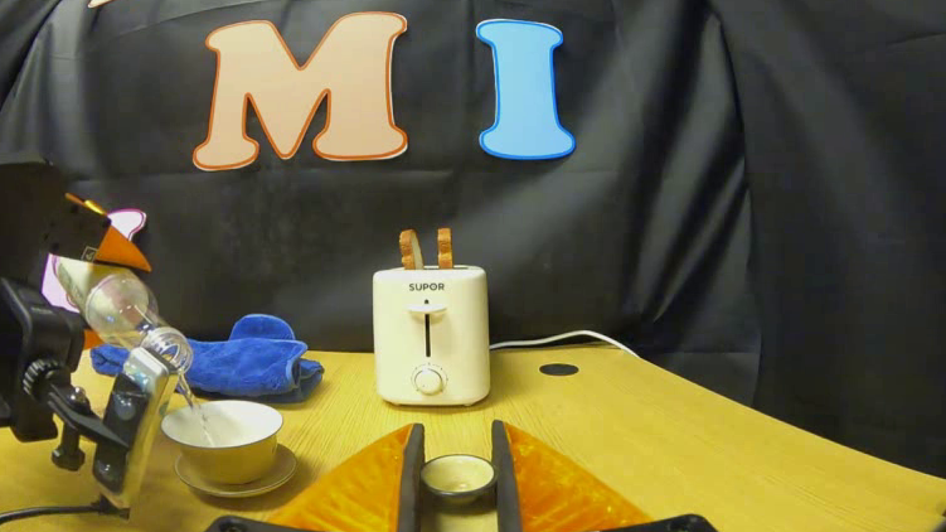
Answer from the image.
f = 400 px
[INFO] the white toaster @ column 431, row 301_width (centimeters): 12.4
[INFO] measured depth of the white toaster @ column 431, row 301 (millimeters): 409
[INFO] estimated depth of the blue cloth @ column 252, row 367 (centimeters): 41.4
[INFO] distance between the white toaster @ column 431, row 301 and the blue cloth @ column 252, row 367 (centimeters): 23.8
